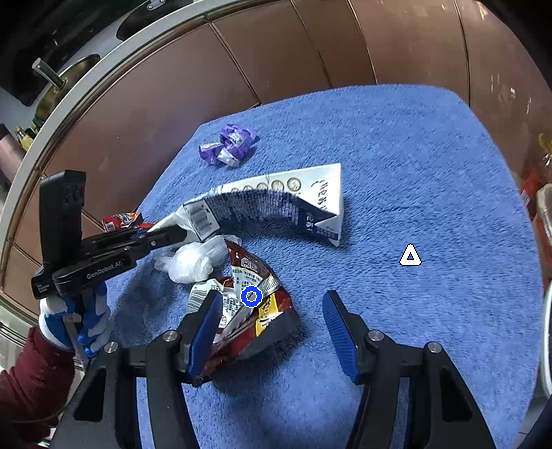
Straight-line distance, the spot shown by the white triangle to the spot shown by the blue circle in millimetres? It's about 110 mm.
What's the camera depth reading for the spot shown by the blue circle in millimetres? That's 124 mm.
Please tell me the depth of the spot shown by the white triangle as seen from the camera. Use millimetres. 124 mm or so.
